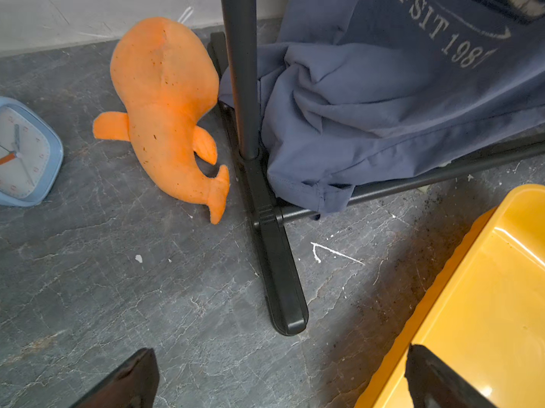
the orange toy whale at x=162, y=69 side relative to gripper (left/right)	left
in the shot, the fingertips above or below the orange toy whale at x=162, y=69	below
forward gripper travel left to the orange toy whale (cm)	24.6
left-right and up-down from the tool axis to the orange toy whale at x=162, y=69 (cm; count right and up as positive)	(-12.4, +9.8)
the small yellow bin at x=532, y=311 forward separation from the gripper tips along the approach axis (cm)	16.5
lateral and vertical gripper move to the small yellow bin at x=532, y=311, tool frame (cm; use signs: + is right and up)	(+30.1, -14.3)
